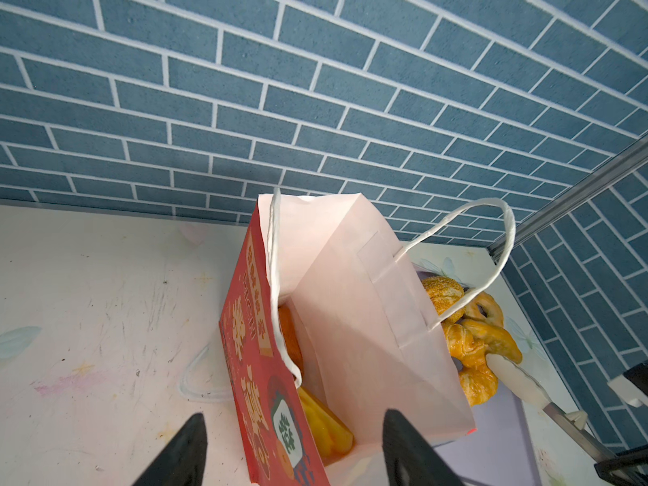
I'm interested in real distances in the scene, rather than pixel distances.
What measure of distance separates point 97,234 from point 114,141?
0.500ft

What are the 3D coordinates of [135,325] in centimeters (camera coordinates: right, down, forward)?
(-28.2, 11.4, 37.0)

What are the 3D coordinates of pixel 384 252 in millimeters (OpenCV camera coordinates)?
(56, 11, 269)

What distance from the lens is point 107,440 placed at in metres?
0.289

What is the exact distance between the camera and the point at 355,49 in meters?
0.369

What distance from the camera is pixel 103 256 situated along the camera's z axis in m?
0.405

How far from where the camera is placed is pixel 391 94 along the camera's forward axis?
430 mm

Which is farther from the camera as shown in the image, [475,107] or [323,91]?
[475,107]

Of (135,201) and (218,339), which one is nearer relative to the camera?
(218,339)

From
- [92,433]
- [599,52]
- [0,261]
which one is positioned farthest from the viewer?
[599,52]

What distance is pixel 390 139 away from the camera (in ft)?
1.615

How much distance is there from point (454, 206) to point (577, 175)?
0.903 feet

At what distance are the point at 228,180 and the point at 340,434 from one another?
1.313 feet

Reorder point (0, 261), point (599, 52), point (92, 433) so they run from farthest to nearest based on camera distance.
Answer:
point (599, 52)
point (0, 261)
point (92, 433)

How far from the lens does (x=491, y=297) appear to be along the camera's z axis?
68.7cm

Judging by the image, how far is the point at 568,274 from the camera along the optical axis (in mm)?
757

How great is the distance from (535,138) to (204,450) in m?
0.705

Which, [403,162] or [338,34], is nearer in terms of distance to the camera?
[338,34]

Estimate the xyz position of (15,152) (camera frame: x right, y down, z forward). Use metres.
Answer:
(-0.440, -0.123, 0.351)

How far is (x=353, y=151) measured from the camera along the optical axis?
0.493m

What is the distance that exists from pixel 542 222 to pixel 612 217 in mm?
125

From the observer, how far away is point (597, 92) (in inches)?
20.85

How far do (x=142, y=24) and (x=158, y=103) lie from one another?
8.1 cm
